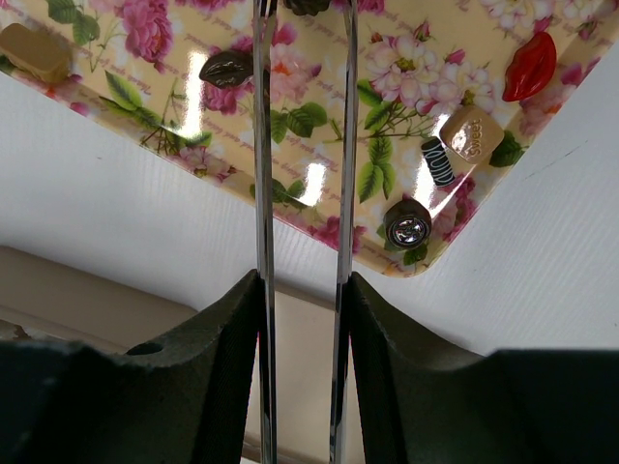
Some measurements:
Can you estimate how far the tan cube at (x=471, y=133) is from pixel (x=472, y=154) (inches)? 0.4
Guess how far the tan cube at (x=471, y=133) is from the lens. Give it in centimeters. 19.5
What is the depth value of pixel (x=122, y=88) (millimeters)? 216
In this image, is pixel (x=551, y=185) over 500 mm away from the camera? Nope.
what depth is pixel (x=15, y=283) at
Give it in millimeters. 252
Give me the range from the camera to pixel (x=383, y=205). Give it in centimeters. 22.8
